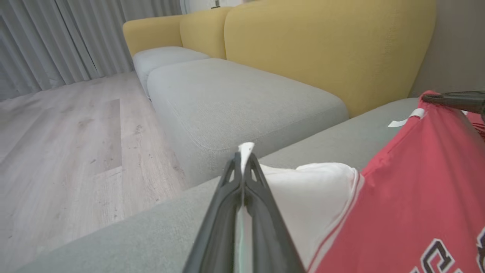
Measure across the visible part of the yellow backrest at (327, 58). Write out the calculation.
Actual size ≈ 111.2 cm
Endpoints: (226, 58), (423, 58)
Size in pixels = 423 - 226 = 197 px
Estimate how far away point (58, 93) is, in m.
2.217
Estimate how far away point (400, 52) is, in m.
0.549
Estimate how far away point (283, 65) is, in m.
0.904
